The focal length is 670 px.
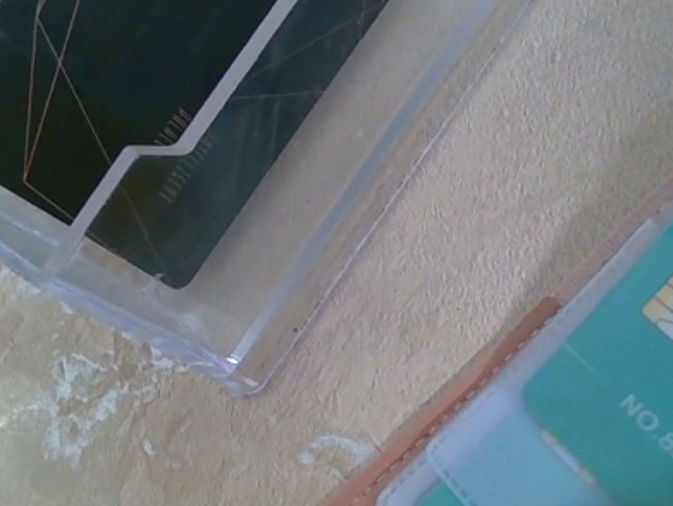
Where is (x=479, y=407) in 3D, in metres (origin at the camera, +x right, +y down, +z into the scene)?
(0.023, 0.025, 0.109)

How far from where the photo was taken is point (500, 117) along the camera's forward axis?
0.131 m

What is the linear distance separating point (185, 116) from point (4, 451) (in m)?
0.083

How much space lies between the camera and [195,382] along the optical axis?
0.132m

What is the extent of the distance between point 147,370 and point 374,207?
2.24 inches

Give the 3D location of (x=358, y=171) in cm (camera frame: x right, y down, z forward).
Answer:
(0.4, -1.6, 13.5)

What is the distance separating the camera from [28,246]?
0.329 feet

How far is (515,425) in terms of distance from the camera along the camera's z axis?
10.5 centimetres

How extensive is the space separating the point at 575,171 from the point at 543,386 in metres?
0.042

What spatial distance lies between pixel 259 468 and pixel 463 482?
1.54 inches

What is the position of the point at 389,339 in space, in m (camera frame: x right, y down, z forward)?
(0.010, 0.016, 0.124)

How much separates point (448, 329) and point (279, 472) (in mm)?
41

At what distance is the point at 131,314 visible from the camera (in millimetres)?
140

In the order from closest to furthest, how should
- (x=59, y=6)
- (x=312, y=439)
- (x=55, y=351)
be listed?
1. (x=59, y=6)
2. (x=312, y=439)
3. (x=55, y=351)

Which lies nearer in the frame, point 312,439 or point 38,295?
point 312,439

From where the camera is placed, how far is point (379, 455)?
4.64 inches

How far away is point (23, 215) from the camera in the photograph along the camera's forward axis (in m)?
0.108

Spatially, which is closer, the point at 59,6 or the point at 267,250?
the point at 59,6

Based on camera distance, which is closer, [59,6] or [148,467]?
[59,6]

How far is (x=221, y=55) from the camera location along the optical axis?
0.386 feet

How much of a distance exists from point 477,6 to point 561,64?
0.070 feet

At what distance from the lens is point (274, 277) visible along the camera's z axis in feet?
0.435

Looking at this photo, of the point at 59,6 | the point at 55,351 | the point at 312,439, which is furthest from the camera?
the point at 55,351
